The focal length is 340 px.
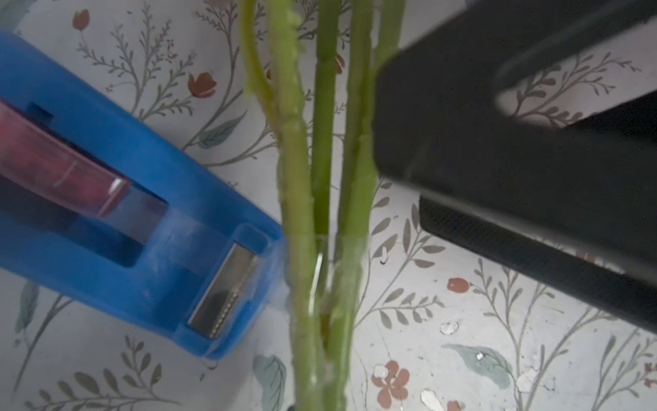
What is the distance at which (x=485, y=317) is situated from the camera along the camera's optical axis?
14.1 centimetres

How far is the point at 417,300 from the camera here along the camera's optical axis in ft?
0.460

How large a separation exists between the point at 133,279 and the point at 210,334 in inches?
1.16

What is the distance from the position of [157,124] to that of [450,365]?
151 millimetres

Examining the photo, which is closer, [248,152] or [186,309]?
[186,309]

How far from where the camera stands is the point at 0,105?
0.279 feet

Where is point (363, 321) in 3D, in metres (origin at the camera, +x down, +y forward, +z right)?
(0.045, 0.136, 0.014)

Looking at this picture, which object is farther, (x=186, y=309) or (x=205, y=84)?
(x=205, y=84)

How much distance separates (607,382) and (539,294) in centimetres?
4.6

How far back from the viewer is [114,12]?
137 millimetres

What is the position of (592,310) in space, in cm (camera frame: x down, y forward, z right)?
(4.3, 14.4, 11.4)

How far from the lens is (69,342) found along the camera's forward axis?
118 millimetres

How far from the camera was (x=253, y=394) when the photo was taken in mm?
126

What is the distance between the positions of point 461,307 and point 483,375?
28 millimetres

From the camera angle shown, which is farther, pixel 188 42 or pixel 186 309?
pixel 188 42

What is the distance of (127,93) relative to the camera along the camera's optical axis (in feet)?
0.444

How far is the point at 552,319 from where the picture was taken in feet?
0.469

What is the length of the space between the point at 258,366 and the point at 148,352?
4.1cm

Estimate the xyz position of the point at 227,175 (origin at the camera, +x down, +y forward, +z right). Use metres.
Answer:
(-0.011, 0.137, -0.041)

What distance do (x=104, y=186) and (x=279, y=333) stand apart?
0.079 m

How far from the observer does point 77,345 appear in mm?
118
